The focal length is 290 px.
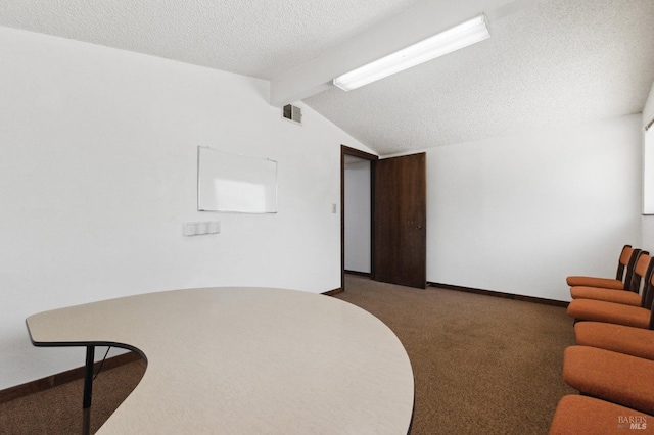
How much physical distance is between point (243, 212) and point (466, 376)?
2468 millimetres

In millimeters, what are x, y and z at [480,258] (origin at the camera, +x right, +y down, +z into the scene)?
(2298, 618, 4289)

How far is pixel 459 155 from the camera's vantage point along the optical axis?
4465 millimetres

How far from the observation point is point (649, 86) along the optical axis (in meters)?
2.76

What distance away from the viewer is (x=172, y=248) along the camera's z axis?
8.33 feet

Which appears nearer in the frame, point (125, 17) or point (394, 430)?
point (394, 430)

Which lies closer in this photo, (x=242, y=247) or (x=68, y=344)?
(x=68, y=344)

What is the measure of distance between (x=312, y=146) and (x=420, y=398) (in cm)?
306

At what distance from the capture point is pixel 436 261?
187 inches

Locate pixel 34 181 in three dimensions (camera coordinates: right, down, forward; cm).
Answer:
(-194, -24, 190)

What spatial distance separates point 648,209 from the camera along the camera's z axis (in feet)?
9.57

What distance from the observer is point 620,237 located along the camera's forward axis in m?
3.31

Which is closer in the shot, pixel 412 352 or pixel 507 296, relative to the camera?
pixel 412 352

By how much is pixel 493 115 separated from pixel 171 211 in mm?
3807

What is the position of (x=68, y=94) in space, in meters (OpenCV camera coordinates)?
(-1.83, -0.87, 2.04)

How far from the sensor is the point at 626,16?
6.68 ft

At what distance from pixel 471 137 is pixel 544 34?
203cm

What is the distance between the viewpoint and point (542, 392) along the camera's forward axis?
188 centimetres

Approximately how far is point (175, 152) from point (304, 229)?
176cm

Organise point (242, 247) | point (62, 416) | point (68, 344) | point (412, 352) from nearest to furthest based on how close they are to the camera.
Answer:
point (68, 344)
point (62, 416)
point (412, 352)
point (242, 247)

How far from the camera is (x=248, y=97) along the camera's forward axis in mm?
3141

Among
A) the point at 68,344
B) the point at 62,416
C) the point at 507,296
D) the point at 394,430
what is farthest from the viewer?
the point at 507,296

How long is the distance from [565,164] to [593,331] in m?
2.81
